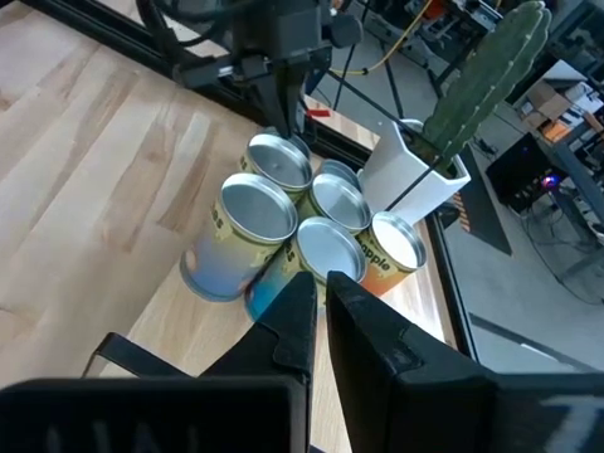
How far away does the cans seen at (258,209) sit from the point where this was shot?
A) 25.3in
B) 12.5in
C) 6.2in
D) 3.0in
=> B
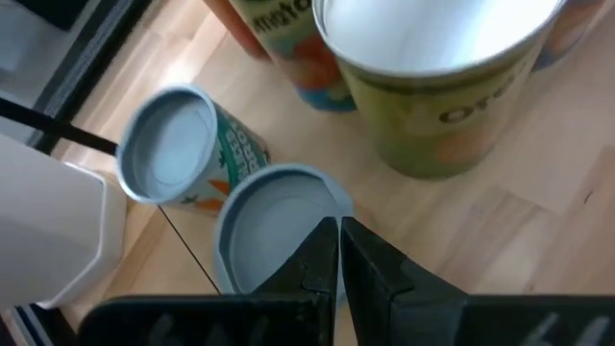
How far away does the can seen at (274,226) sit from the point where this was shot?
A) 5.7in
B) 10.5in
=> A
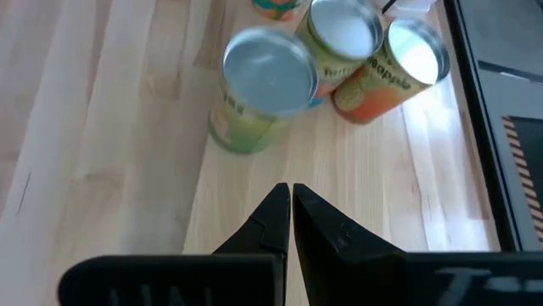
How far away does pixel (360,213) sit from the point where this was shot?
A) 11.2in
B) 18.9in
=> A
